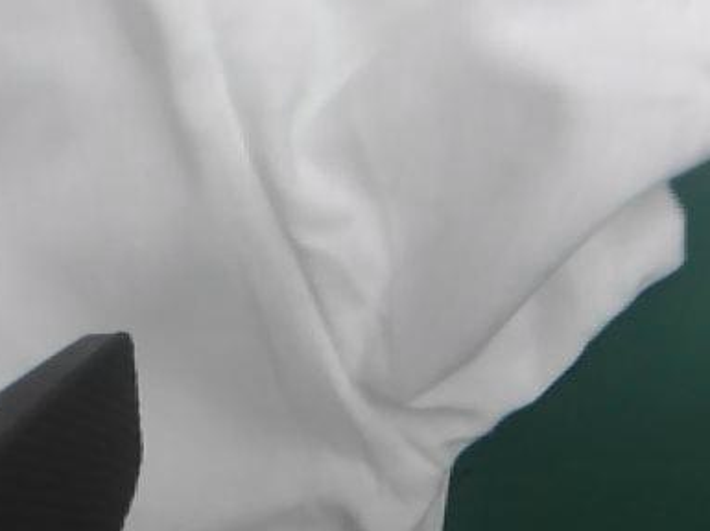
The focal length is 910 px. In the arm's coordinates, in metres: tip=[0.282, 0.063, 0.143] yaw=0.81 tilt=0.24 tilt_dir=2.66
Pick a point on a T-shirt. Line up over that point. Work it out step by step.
T-shirt: at (393, 188)
Where the gripper would land: (456, 273)
Error right in the image: about -0.013 m
Error up in the image: about 0.018 m
Image right, in the arm's axes = (cos(yaw), sin(yaw)) = (cos(0.81), sin(0.81)) = (0.689, 0.724)
Image up, in the arm's axes = (-sin(yaw), cos(yaw)) = (-0.724, 0.689)
Move = error right * image right + error up * image up = -0.013 * (0.689, 0.724) + 0.018 * (-0.724, 0.689) = (-0.022, 0.003) m
Goal = tip + move = (0.282, 0.063) + (-0.022, 0.003) = (0.260, 0.066) m
Distance to move = sqrt((-0.022)^2 + 0.003^2) = 0.022 m
Already lined up (within 0.02 m)? 0.022 >= 0.02, so no
